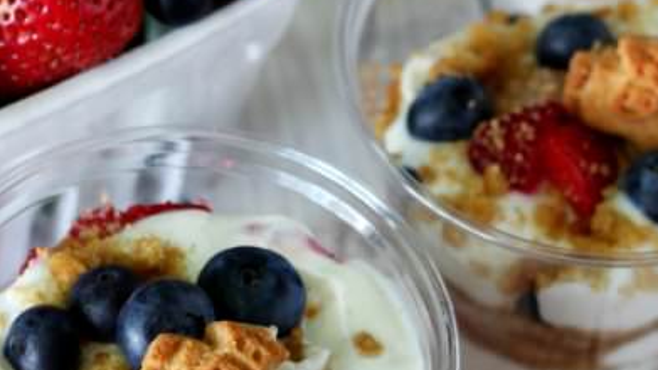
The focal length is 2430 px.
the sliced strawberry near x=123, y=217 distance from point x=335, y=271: 41 millimetres
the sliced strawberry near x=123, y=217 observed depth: 450 millimetres
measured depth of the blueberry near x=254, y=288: 422 millimetres
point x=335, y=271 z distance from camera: 444 millimetres
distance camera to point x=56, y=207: 475 millimetres
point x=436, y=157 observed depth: 487 millimetres
